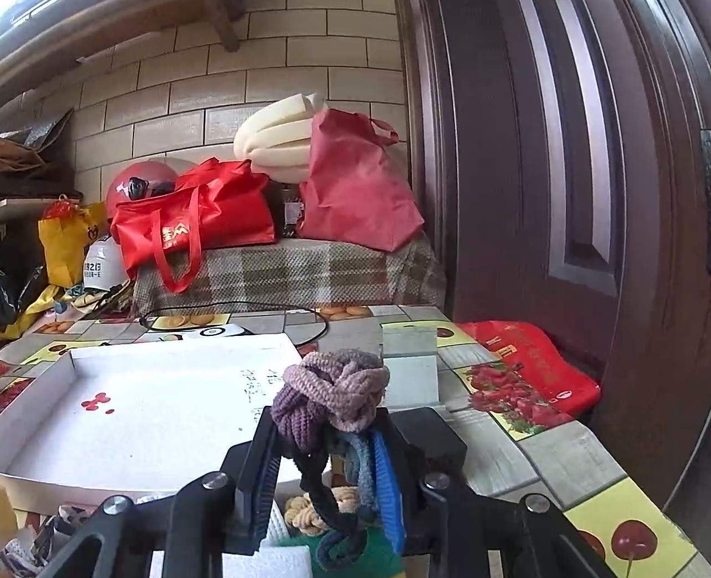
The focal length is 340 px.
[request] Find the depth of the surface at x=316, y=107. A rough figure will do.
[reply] Roughly 797 millimeters.
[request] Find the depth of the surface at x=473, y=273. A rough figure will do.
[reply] Roughly 750 millimeters.
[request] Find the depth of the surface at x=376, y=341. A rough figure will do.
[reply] Roughly 487 millimeters.
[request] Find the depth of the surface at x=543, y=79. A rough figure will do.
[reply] Roughly 566 millimeters.
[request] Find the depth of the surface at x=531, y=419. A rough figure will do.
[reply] Roughly 268 millimeters.
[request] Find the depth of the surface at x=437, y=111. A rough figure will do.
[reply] Roughly 762 millimeters.
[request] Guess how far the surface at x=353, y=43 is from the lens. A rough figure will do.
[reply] Roughly 963 millimeters.
